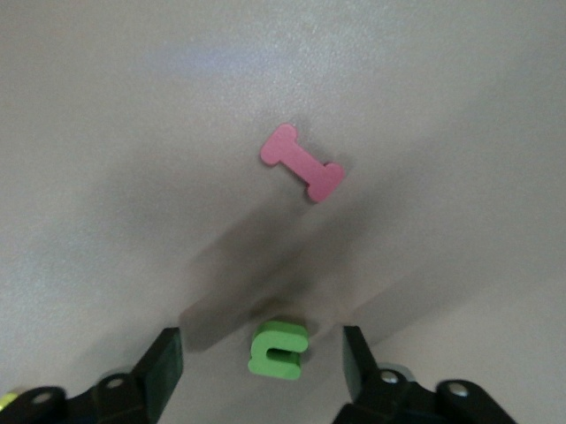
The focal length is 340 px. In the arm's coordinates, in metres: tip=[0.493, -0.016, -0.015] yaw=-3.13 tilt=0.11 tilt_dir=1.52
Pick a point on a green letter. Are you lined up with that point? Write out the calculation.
Green letter: pixel (279, 351)
Where the gripper would land: (262, 337)
Offset right in the image ≈ 0.008 m
Offset up in the image ≈ -0.003 m
Image right, in the arm's axes = (cos(yaw), sin(yaw)) = (cos(-3.13), sin(-3.13)) = (-1.000, -0.012)
Image up, in the arm's axes = (-sin(yaw), cos(yaw)) = (0.012, -1.000)
Move = offset right × image right + offset up × image up = 0.008 × (-1.000, -0.012) + (-0.003) × (0.012, -1.000) = (-0.008, 0.003) m
New position = tip + move = (0.493, -0.016) + (-0.008, 0.003) = (0.485, -0.013) m
Length of the move = √((-0.008)² + 0.003²) = 0.009 m
Lined up (within 0.02 m)? 0.009 < 0.02, so yes
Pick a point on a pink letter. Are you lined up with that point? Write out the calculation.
Pink letter: pixel (301, 162)
Where the gripper would land: (262, 337)
Offset right in the image ≈ 0.018 m
Offset up in the image ≈ 0.084 m
Image right, in the arm's axes = (cos(yaw), sin(yaw)) = (cos(-3.13), sin(-3.13)) = (-1.000, -0.012)
Image up, in the arm's axes = (-sin(yaw), cos(yaw)) = (0.012, -1.000)
Move = offset right × image right + offset up × image up = 0.018 × (-1.000, -0.012) + 0.084 × (0.012, -1.000) = (-0.017, -0.084) m
New position = tip + move = (0.493, -0.016) + (-0.017, -0.084) = (0.476, -0.100) m
Length of the move = √((-0.017)² + (-0.084)²) = 0.086 m
Lined up (within 0.02 m)? 0.086 ≥ 0.02, so no
